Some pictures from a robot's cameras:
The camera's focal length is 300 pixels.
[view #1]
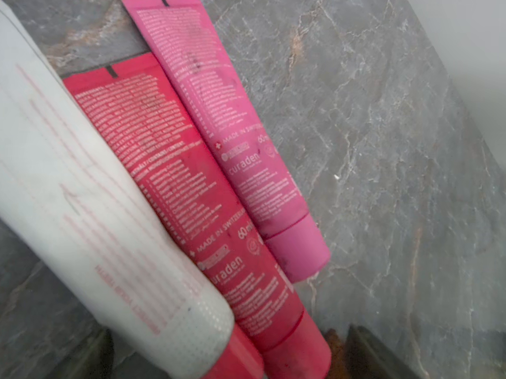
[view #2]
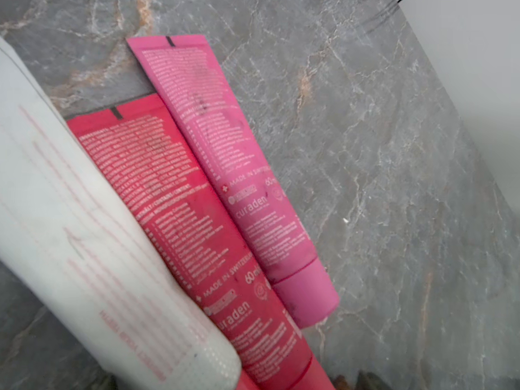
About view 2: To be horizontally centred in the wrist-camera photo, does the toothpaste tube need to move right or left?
right
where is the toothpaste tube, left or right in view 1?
left
